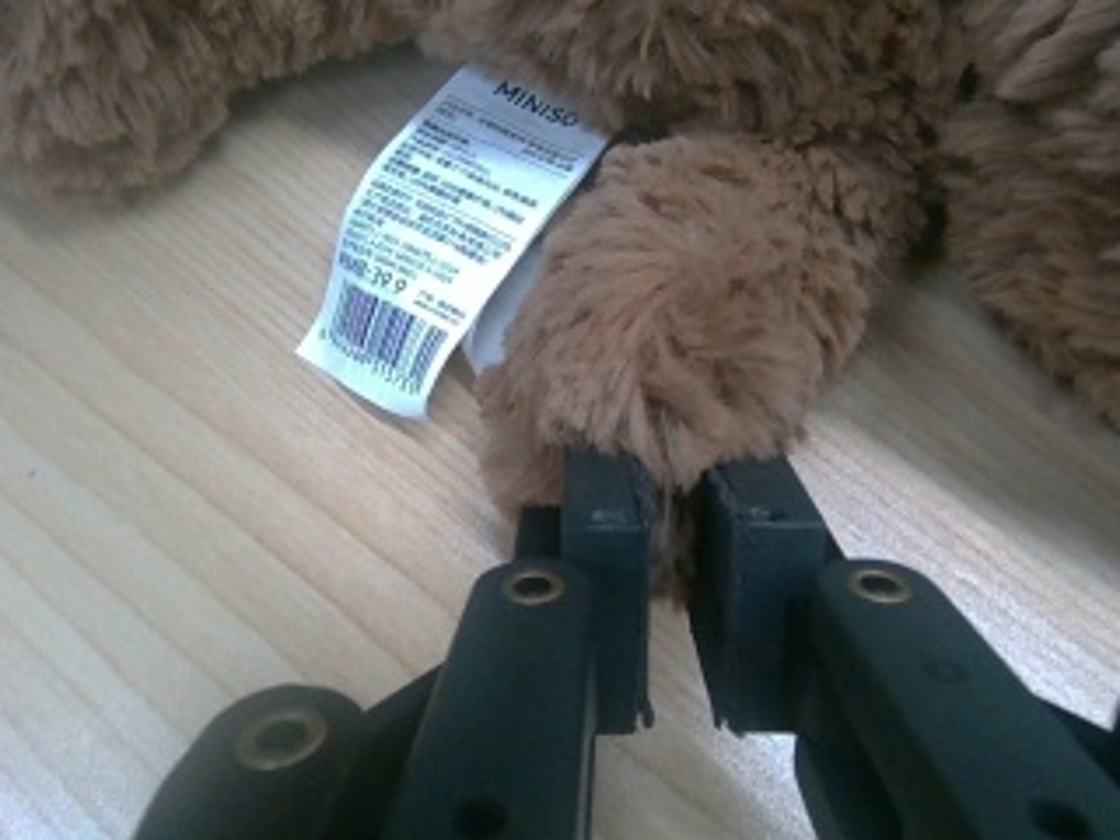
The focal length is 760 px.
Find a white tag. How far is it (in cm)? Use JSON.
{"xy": [446, 236], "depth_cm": 15.7}
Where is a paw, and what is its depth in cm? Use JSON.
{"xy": [691, 316], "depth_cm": 10.2}
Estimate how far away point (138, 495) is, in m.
0.152
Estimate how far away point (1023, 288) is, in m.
0.145
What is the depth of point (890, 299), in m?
0.172
